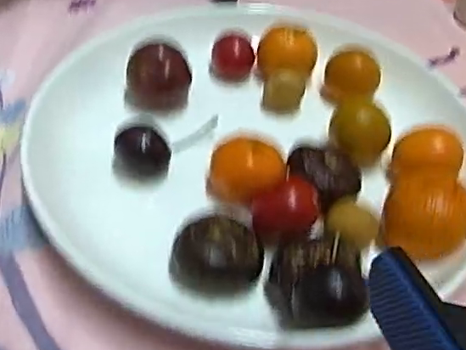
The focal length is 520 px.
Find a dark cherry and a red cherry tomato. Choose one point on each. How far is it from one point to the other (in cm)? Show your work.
Dark cherry: pixel (140, 146), depth ≈ 26.5 cm
Red cherry tomato: pixel (291, 208), depth ≈ 22.2 cm
Difference across the image ≈ 7.2 cm
Depth difference = 26.5 - 22.2 = 4.3 cm
Distance = √(difference across the image² + depth difference²) = √(7.2² + 4.3²) = 8.4 cm
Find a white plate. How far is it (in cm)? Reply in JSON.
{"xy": [112, 227], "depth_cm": 24.8}
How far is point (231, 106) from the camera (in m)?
0.328
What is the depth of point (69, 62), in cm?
31.2
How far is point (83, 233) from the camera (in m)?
0.232
